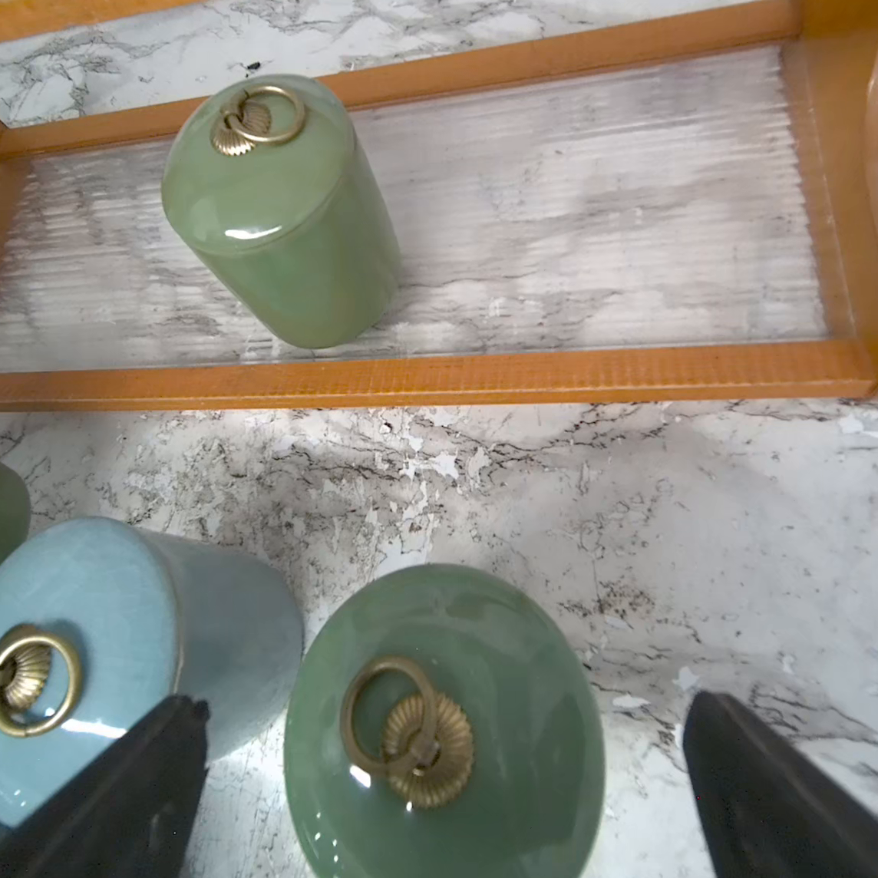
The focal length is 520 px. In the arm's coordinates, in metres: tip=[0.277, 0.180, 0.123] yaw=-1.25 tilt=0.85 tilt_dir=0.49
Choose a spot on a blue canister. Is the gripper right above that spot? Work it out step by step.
Blue canister: pixel (119, 616)
Where the gripper would land: (452, 718)
Gap right in the image ≈ -0.092 m
Gap up in the image ≈ 0.020 m
Image right, in the arm's axes = (cos(yaw), sin(yaw)) = (cos(-1.25), sin(-1.25)) = (0.315, -0.949)
Image up, in the arm's axes = (-sin(yaw), cos(yaw)) = (0.949, 0.315)
Move = gap right · image right + gap up · image up = -0.092 · (0.315, -0.949) + 0.020 · (0.949, 0.315) = (-0.010, 0.094) m
New position = tip + move = (0.277, 0.180) + (-0.010, 0.094) = (0.267, 0.274) m
Distance to move = √((-0.010)² + 0.094²) = 0.095 m
Lined up (within 0.02 m)? 0.095 ≥ 0.02, so no
